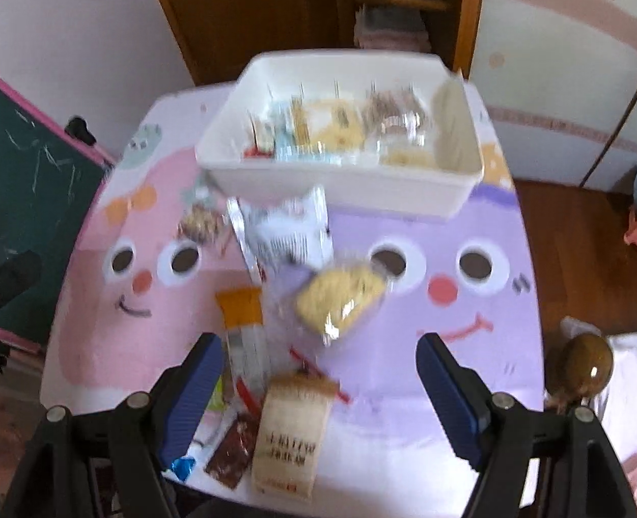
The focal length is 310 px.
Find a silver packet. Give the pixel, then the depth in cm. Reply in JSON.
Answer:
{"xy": [285, 227], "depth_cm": 30.1}

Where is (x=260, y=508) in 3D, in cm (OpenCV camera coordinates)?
(-5.9, 25.5, 24.0)

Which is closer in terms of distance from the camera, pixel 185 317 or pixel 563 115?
pixel 185 317

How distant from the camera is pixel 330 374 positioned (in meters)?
0.291

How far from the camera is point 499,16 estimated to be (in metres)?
0.549

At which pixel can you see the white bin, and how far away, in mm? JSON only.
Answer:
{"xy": [420, 198], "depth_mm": 312}

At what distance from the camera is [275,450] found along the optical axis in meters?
0.240

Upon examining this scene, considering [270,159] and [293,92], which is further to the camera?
[293,92]

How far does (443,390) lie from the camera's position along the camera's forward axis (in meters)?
0.087

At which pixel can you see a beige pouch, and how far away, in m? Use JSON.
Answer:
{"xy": [289, 437], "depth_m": 0.242}

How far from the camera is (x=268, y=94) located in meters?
0.474

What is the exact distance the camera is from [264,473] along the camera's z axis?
23.5cm

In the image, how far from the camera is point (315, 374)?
0.270m

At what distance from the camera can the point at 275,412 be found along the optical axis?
0.819 ft

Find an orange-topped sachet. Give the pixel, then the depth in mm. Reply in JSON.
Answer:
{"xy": [242, 310], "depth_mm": 312}

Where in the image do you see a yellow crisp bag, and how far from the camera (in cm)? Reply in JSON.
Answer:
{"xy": [341, 303], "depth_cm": 28.9}

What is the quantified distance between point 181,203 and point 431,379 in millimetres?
413

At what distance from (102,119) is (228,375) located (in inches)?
46.91

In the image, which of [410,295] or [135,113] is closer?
[410,295]

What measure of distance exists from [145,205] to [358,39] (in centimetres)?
97.8

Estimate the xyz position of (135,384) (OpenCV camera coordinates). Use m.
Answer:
(-0.220, 0.151, 0.305)

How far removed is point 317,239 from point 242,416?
0.636 feet
